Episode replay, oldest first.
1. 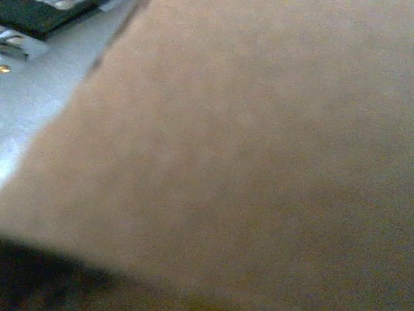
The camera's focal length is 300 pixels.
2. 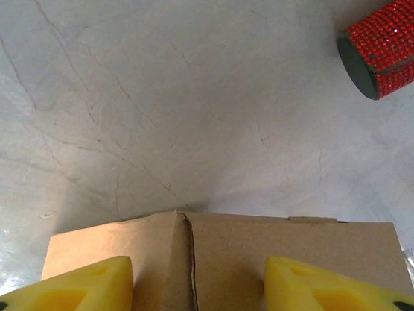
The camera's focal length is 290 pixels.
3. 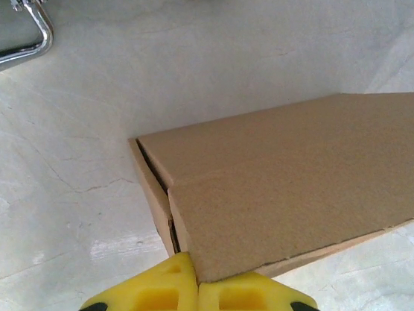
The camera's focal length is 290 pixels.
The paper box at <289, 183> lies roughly 2 inches from the fingertips.
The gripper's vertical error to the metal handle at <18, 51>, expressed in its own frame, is 2 inches up.
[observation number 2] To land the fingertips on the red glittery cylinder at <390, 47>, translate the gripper 3 inches right, 2 inches up and 3 inches forward.
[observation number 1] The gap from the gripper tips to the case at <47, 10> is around 4 inches.
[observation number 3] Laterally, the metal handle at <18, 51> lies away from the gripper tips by 5 inches left.
